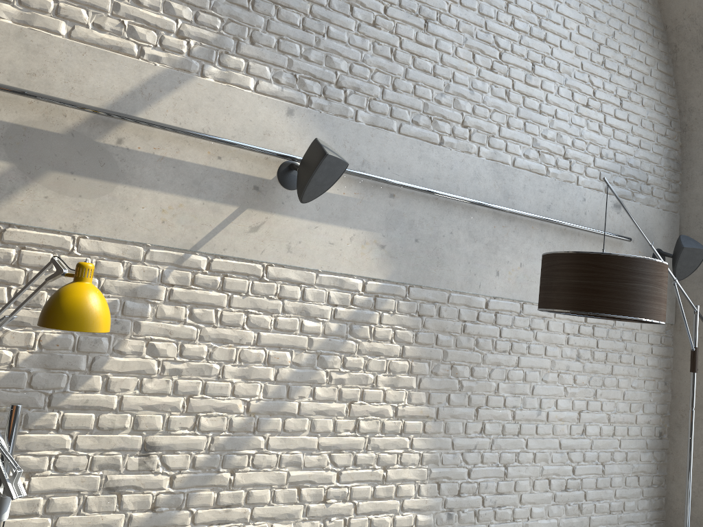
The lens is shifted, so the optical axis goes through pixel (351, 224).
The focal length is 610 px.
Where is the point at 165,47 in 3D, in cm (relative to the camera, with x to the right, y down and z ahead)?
(-82, -78, 267)

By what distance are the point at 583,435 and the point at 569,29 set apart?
2.58m

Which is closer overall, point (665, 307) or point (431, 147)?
point (665, 307)

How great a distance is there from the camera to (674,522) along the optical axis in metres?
4.04

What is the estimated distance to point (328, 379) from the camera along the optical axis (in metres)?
2.96

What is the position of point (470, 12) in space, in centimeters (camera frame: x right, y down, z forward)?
(69, -123, 354)

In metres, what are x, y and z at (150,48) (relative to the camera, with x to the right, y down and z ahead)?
(-0.88, -0.76, 2.64)

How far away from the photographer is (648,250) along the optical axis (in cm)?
418

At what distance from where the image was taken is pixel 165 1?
8.81 ft

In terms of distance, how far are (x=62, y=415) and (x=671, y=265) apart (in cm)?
392

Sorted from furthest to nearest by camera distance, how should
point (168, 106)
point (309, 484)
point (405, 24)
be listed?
point (405, 24)
point (309, 484)
point (168, 106)

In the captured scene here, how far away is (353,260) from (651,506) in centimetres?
279

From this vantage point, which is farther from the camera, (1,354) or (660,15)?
(660,15)

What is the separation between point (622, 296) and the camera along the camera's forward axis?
8.51 ft

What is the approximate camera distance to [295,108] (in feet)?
9.70

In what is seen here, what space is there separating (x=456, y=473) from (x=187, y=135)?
2252 millimetres

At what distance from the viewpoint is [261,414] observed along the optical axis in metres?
2.79

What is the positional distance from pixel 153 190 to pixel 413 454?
187cm

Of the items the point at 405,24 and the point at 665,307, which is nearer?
the point at 665,307

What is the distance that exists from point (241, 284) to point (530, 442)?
201 centimetres

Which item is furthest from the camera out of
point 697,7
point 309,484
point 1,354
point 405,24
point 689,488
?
point 697,7

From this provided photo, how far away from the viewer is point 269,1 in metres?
2.93

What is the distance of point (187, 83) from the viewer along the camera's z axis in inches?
107
